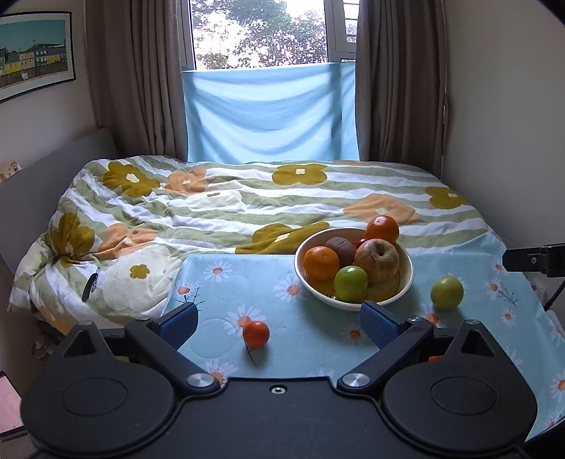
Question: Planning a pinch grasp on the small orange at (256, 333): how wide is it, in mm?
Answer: 35 mm.

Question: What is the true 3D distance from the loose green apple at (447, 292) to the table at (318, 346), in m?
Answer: 0.21 m.

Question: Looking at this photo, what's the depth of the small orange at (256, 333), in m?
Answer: 0.33 m.

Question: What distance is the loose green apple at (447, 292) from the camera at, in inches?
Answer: 13 in.

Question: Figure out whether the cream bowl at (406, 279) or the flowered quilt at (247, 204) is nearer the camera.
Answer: The cream bowl.

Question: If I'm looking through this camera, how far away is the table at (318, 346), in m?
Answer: 0.33 m.

